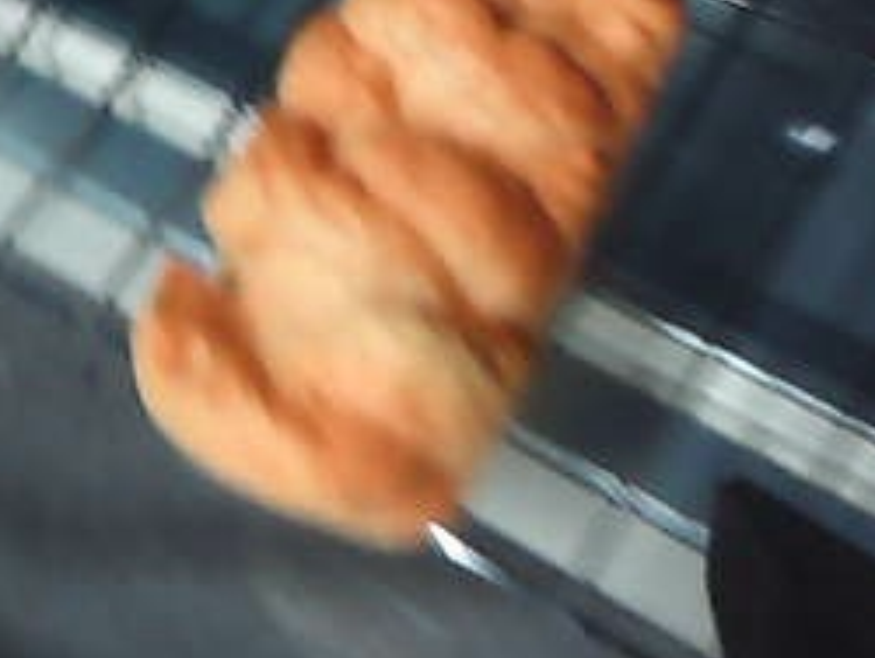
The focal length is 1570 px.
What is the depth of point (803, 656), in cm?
10.4
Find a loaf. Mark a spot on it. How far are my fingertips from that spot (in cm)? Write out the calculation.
Where the fingertips would meet: pixel (232, 538), depth ~ 12.3 cm
Loaf: pixel (411, 204), depth ~ 22.3 cm
Forward = object depth - fingertip depth = 22.3 - 12.3 = 10.0 cm
Right of the fingertips ~ 2.6 cm
Down from the fingertips ~ -2.3 cm
Distance = sqrt(forward**2 + right**2 + down**2) = sqrt(10.0**2 + 2.6**2 + (-2.3)**2) = 10.6 cm
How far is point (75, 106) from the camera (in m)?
0.351
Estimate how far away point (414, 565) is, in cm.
32.0
